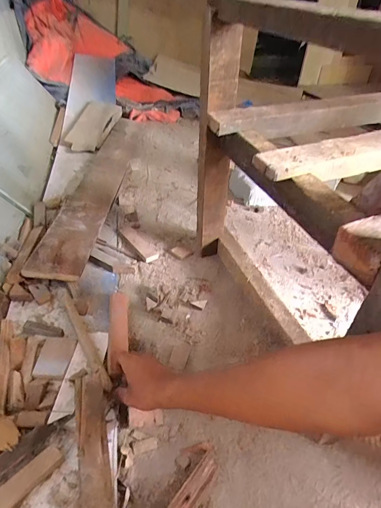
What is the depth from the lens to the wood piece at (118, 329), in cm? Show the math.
Edge pixels: (120, 292), (116, 375)
Physical size across the view ≈ 16.4 cm
Apparent size = √((120 − 116)² + (375 − 292)²) = 83 px
Focal length ≈ 340 px
Distance = focal length × physical size ÷ apparent size = 340 × 16.4 ÷ 83 = 67.2 cm
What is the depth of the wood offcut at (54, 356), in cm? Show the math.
Edge pixels: (62, 337), (46, 379)
Physical size across the view ≈ 8.0 cm
Apparent size = √((62 − 46)² + (379 − 337)²) = 45 px
Distance = focal length × physical size ÷ apparent size = 340 × 8.0 ÷ 45 = 60.4 cm
